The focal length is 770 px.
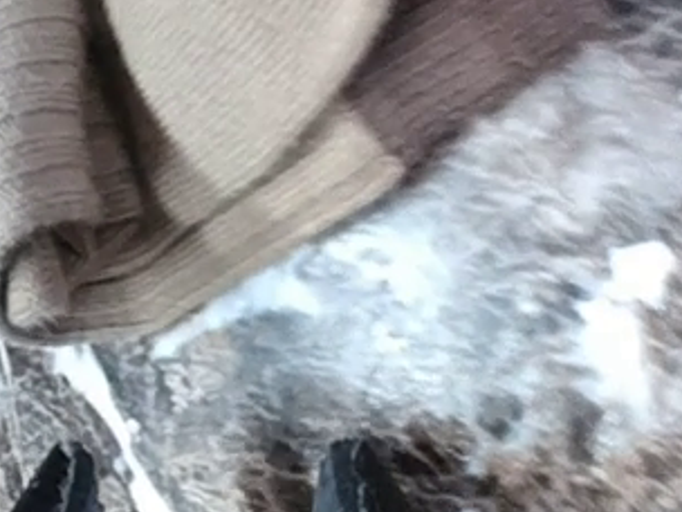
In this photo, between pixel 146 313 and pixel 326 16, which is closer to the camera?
pixel 326 16

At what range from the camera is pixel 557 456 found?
82 mm

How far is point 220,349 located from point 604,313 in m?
0.05

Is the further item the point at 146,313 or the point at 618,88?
the point at 146,313

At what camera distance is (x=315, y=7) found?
0.255 feet

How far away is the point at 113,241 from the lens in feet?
0.32

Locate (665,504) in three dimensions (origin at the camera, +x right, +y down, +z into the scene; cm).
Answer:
(3.6, 2.7, 7.6)

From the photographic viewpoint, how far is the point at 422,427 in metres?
0.09

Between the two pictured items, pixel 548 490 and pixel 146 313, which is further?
pixel 146 313

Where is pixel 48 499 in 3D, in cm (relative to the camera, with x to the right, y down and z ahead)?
(-2.6, 2.3, 6.4)

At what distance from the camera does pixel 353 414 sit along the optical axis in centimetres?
9.5

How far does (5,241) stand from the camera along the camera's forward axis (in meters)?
0.09

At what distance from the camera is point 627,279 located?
0.08 meters

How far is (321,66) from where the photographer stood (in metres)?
0.08

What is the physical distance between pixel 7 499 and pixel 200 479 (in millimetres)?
50

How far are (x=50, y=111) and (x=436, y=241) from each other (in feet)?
0.16

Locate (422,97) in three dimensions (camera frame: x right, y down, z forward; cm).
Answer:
(0.9, -1.7, 8.4)

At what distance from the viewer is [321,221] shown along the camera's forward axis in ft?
0.30

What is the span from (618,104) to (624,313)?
2.2 cm
